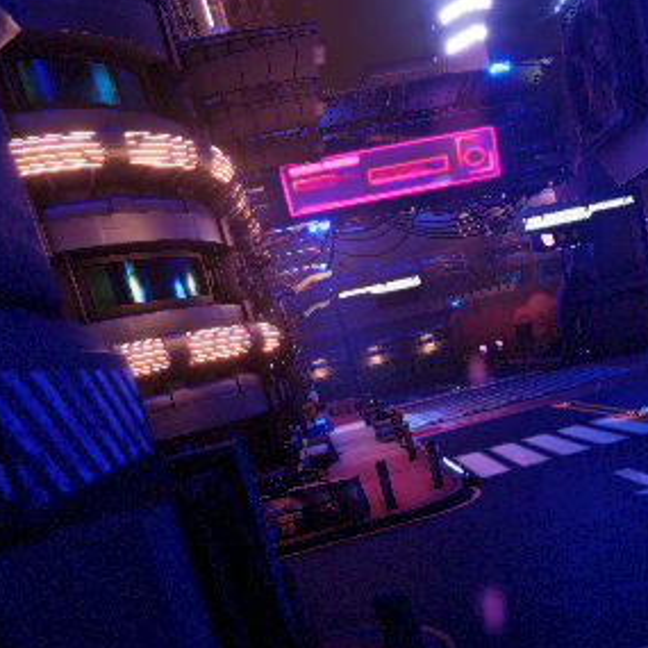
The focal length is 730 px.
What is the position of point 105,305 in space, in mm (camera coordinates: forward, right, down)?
(19816, -5074, -195)

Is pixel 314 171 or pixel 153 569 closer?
pixel 153 569

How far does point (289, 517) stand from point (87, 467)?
12594 mm

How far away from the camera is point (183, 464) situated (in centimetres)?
672

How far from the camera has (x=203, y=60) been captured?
24692mm

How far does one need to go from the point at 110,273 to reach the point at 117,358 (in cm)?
1389

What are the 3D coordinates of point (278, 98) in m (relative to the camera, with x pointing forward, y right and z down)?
(29.06, -1.22, -7.64)

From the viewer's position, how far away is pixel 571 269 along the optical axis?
153 ft

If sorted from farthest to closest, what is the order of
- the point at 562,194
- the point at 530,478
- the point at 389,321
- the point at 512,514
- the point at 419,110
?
the point at 389,321 > the point at 562,194 > the point at 419,110 > the point at 530,478 > the point at 512,514

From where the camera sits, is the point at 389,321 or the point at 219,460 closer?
the point at 219,460

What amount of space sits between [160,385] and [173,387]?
32cm

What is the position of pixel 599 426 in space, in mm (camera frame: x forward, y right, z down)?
(19270, 7692, 2806)

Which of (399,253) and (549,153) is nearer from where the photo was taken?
(549,153)

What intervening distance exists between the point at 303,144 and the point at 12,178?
29.4 m

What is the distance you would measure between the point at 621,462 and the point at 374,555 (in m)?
5.80

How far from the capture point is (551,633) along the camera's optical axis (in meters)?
7.14

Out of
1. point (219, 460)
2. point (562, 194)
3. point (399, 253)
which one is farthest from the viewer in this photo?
point (399, 253)

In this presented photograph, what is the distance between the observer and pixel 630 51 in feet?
78.6

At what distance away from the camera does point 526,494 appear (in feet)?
45.0

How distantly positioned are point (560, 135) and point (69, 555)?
153ft

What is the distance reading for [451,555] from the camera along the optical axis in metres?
11.0

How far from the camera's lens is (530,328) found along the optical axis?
60556 mm

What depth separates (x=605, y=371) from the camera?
112ft
